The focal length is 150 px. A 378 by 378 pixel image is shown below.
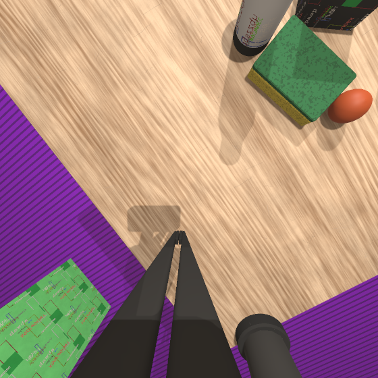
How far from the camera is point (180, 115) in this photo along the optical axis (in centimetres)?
22.5

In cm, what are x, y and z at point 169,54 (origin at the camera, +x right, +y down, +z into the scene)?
(-2.8, -19.6, 21.4)

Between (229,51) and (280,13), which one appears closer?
(280,13)

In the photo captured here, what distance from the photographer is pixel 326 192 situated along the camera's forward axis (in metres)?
0.230

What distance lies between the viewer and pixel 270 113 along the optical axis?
0.716 ft

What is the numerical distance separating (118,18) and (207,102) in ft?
0.559

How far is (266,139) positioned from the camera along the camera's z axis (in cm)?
22.4

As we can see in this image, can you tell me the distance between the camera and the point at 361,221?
234mm

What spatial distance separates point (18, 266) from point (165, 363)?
5.438 feet

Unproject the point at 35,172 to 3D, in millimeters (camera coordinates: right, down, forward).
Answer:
(-1275, -137, 1218)

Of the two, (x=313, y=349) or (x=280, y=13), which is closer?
(x=280, y=13)

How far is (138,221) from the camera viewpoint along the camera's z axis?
0.831 ft

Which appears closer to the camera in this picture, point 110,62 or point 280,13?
point 280,13

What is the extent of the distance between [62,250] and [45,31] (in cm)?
163.0

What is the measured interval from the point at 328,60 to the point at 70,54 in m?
0.356

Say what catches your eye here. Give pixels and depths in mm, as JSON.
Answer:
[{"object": "sponge", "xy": [300, 72], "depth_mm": 186}, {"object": "ball", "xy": [350, 106], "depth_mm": 180}]

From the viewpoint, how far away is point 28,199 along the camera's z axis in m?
1.257

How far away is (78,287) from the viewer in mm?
1235
